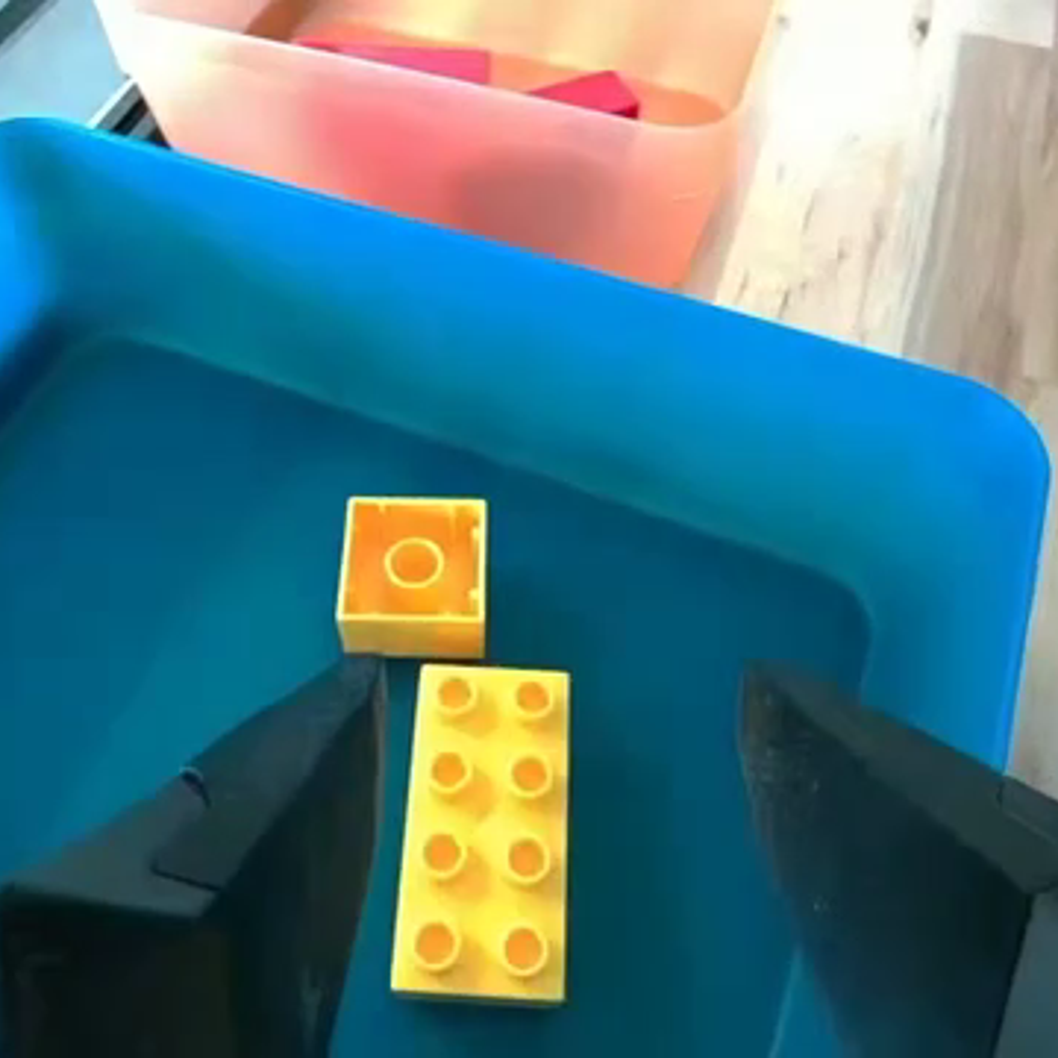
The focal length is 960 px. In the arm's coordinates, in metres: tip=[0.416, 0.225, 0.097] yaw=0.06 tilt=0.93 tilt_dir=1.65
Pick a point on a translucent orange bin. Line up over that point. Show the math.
Translucent orange bin: pixel (424, 133)
Where the gripper would land: (563, 884)
Error right in the image ≈ -0.030 m
Error up in the image ≈ 0.183 m
Image right, in the arm's axes = (cos(yaw), sin(yaw)) = (cos(0.06), sin(0.06)) = (0.998, 0.060)
Image up, in the arm's axes = (-sin(yaw), cos(yaw)) = (-0.060, 0.998)
Move = error right · image right + error up · image up = -0.030 · (0.998, 0.060) + 0.183 · (-0.060, 0.998) = (-0.041, 0.181) m
Target = tip + move = (0.416, 0.225) + (-0.041, 0.181) = (0.375, 0.406) m
Length of the move = √((-0.041)² + 0.181²) = 0.186 m
Already lined up (within 0.02 m)? 0.186 ≥ 0.02, so no
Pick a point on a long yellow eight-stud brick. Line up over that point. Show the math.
Long yellow eight-stud brick: pixel (486, 830)
Where the gripper would land: (563, 884)
Error right in the image ≈ -0.014 m
Error up in the image ≈ 0.010 m
Image right, in the arm's axes = (cos(yaw), sin(yaw)) = (cos(0.06), sin(0.06)) = (0.998, 0.060)
Image up, in the arm's axes = (-sin(yaw), cos(yaw)) = (-0.060, 0.998)
Move = error right · image right + error up · image up = -0.014 · (0.998, 0.060) + 0.010 · (-0.060, 0.998) = (-0.015, 0.009) m
Target = tip + move = (0.416, 0.225) + (-0.015, 0.009) = (0.401, 0.234) m
Length of the move = √((-0.015)² + 0.009²) = 0.017 m
Already lined up (within 0.02 m)? 0.017 < 0.02, so yes
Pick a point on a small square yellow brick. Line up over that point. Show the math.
Small square yellow brick: pixel (415, 574)
Where the gripper would land: (563, 884)
Error right in the image ≈ -0.031 m
Error up in the image ≈ 0.069 m
Image right, in the arm's axes = (cos(yaw), sin(yaw)) = (cos(0.06), sin(0.06)) = (0.998, 0.060)
Image up, in the arm's axes = (-sin(yaw), cos(yaw)) = (-0.060, 0.998)
Move = error right · image right + error up · image up = -0.031 · (0.998, 0.060) + 0.069 · (-0.060, 0.998) = (-0.035, 0.067) m
Target = tip + move = (0.416, 0.225) + (-0.035, 0.067) = (0.381, 0.292) m
Length of the move = √((-0.035)² + 0.067²) = 0.076 m
Already lined up (within 0.02 m)? 0.076 ≥ 0.02, so no
